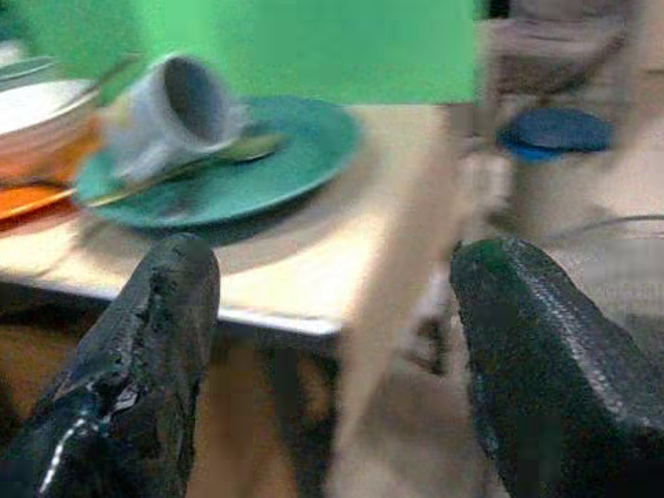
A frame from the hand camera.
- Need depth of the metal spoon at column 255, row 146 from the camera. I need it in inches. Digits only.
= 18.4
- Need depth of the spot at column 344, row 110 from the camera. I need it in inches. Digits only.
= 18.0
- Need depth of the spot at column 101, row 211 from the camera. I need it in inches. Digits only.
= 14.2
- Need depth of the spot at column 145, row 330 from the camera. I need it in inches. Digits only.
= 2.7
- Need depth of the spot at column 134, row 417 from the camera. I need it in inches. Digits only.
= 2.5
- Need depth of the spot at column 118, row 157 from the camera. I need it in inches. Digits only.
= 16.1
